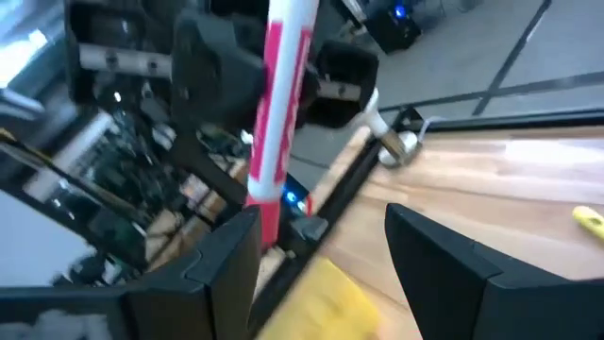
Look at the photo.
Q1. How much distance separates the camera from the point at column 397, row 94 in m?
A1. About 2.85 meters.

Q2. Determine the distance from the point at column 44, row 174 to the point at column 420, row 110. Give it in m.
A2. About 3.26 meters apart.

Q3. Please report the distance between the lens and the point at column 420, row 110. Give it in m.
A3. It's roughly 2.38 meters from the lens.

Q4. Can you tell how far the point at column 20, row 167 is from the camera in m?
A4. 2.69 meters, roughly.

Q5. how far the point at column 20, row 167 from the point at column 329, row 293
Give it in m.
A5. Around 3.31 meters, point to point.

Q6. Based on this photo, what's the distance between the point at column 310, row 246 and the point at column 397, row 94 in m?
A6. I'd say 2.48 meters.

